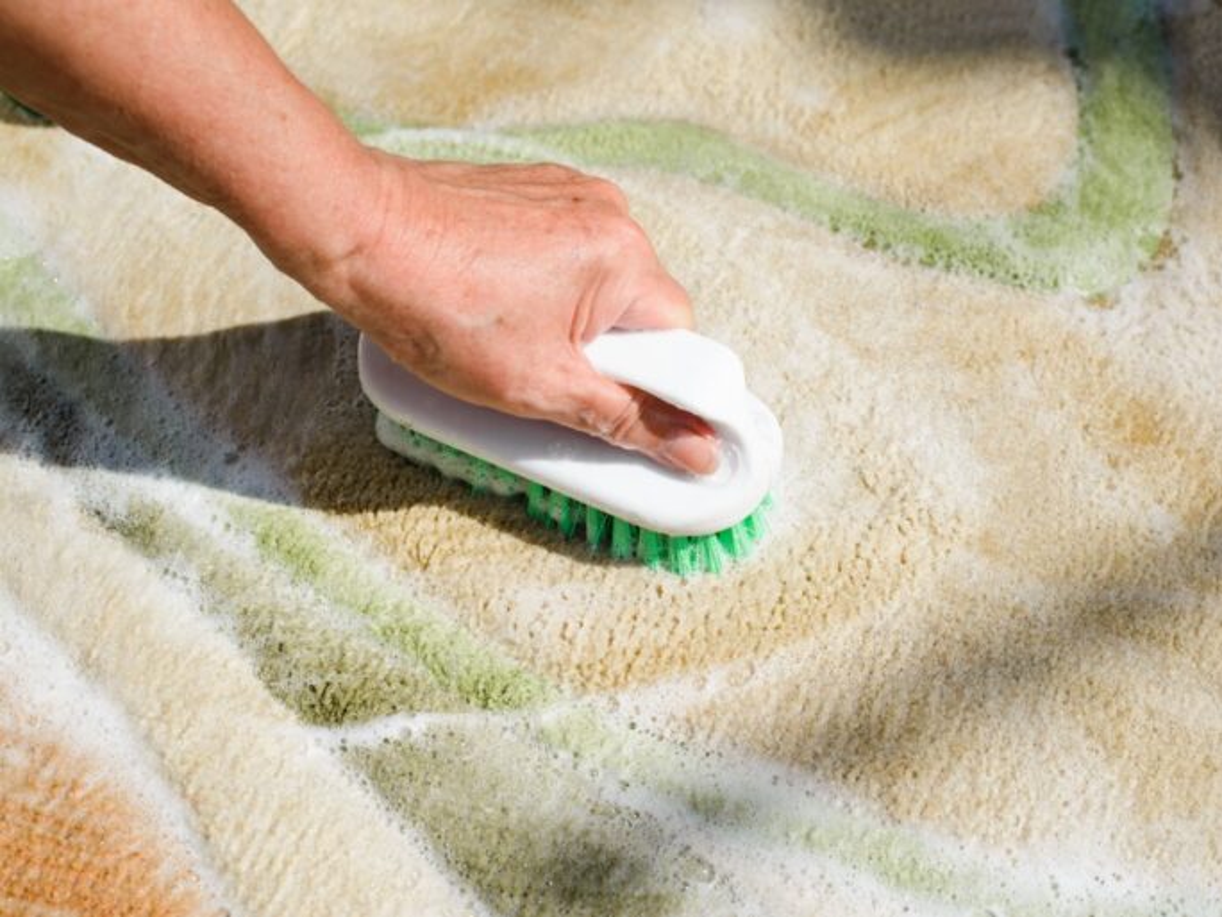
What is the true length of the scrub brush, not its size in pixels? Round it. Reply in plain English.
Estimated 14 cm.
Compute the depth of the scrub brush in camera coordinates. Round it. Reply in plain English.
About 81 cm from the camera.
